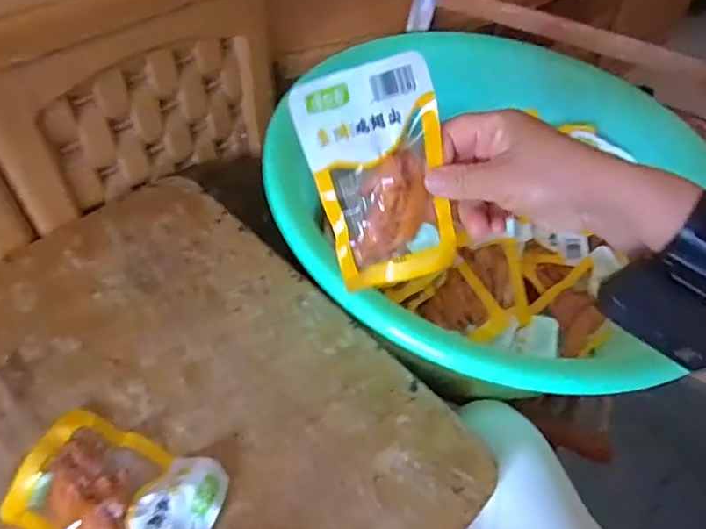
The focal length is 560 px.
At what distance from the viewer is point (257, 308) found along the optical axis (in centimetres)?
49.7

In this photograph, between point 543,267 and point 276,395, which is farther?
point 543,267

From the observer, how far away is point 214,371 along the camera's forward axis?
18.05 inches

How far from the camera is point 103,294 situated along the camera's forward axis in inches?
19.62

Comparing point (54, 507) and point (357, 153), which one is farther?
point (54, 507)

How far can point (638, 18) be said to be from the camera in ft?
4.29

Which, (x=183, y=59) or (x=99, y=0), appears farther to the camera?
(x=183, y=59)

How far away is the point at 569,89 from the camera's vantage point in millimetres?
675

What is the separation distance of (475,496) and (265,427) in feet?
0.53

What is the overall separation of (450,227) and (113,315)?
11.80 inches

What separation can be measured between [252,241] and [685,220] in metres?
0.37

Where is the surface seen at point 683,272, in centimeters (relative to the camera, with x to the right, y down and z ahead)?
(18.2, 0.4, 30.6)

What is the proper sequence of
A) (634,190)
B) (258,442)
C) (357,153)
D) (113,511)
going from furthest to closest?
(258,442) → (113,511) → (357,153) → (634,190)

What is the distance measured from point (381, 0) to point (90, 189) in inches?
28.90

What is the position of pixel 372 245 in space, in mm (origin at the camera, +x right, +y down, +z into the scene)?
(13, -12, 356)

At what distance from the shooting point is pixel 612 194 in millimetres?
307

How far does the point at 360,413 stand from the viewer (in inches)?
17.44

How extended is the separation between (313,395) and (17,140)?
1.055 ft

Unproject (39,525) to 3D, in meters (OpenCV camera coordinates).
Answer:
(-0.201, 0.168, 0.374)

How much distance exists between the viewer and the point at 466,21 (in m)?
0.69

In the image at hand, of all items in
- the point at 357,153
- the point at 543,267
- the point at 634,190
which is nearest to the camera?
the point at 634,190

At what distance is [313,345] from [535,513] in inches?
8.50

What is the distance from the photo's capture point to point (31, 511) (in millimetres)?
379
